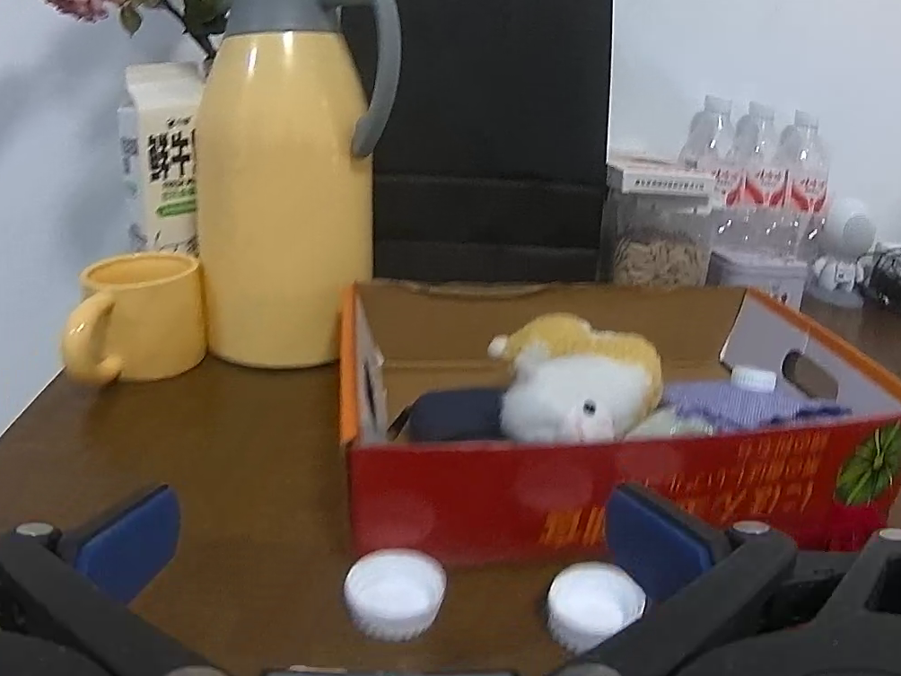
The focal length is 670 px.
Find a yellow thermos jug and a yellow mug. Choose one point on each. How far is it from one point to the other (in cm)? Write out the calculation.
Yellow thermos jug: at (290, 130), depth ~ 45.3 cm
Yellow mug: at (135, 325), depth ~ 46.6 cm
Gap in the image plane ~ 17.9 cm
Depth gap = 46.6 - 45.3 = 1.3 cm
Straight-line distance = sqrt(gap in the image plane**2 + depth gap**2) = sqrt(17.9**2 + 1.3**2) = 17.9 cm
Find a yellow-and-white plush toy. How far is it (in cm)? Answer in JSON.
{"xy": [584, 386], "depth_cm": 32.9}
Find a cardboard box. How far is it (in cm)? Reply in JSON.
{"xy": [824, 483], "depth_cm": 29.7}
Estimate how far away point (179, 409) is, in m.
0.445
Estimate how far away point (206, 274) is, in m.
0.506
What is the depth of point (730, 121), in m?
0.690
